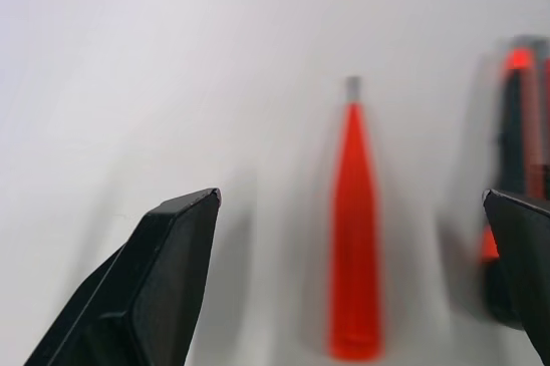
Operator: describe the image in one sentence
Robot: A slim red-orange tool with a thin grey tip lies on a plain white surface between two black gripper jaws, with a blurry black and red-orange object partly in view at the right.
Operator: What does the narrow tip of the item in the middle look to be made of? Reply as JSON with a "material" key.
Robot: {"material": "metal"}
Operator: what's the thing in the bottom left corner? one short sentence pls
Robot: It's one of the gripper's jaws.
